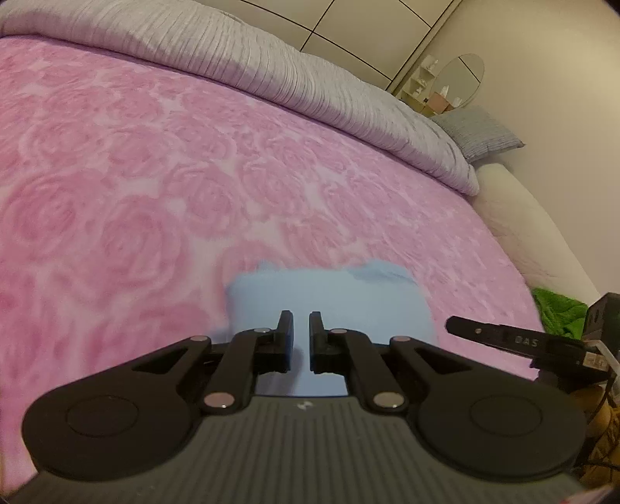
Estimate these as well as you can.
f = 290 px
1. Need depth of pixel [155, 291] from the camera. Use inches. Reply in plain English.
8.4 inches or so.
2. how far apart pixel [429, 78] and pixel [126, 166]
Use inches. Reply in plain English.
My estimate is 87.0 inches.
3. Is pixel [126, 166] in front of pixel [469, 246], as seen from the camera? Return a boolean.
true
4. Estimate depth: pixel [137, 135]. Use inches. Reply in plain English.
Somewhere near 13.3 inches.
5. Of pixel [104, 344] and pixel [429, 78], which has the smaller depth? Reply in plain English.
It looks like pixel [104, 344] is nearer.
